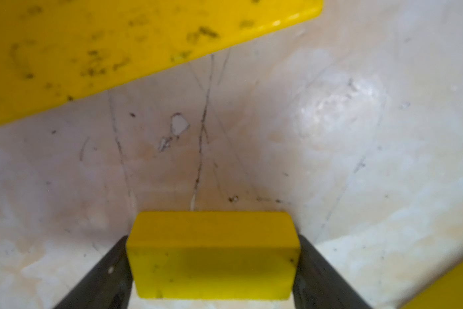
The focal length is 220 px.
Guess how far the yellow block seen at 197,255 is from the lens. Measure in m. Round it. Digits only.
0.08
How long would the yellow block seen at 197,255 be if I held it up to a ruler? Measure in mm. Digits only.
61
